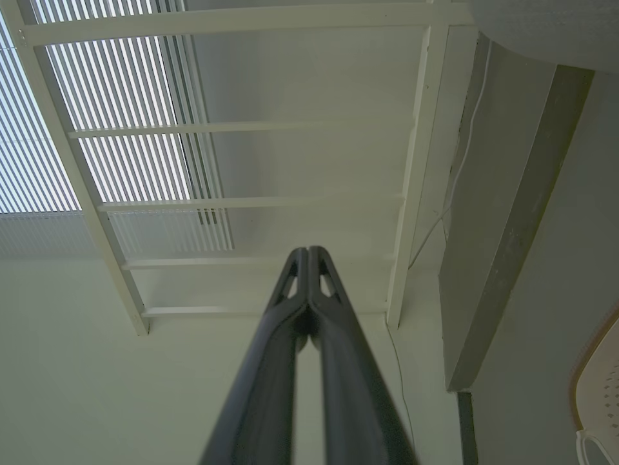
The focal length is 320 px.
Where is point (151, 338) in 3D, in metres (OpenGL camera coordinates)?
(-0.535, -0.358, -1.043)

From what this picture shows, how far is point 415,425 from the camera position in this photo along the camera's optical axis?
3.263ft

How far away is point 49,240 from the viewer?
44.31 inches

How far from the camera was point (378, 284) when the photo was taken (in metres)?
1.054

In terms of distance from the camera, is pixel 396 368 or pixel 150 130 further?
pixel 396 368

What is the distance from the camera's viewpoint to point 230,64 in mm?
730

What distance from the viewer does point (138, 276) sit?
104.3cm

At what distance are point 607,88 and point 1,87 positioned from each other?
139.5 cm

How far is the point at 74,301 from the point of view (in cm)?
107.8

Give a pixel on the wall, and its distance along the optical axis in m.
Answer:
[15, 387], 0.990 m

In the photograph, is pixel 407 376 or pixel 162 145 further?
pixel 407 376

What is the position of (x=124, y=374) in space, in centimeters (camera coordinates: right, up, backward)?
(-61.0, -47.1, -100.8)

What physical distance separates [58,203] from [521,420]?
152.3cm

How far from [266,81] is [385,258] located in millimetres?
598

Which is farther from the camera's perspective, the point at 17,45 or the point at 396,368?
the point at 396,368

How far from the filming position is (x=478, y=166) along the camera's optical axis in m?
0.756

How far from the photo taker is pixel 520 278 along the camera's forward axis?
729mm

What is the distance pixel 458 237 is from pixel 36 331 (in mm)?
1417
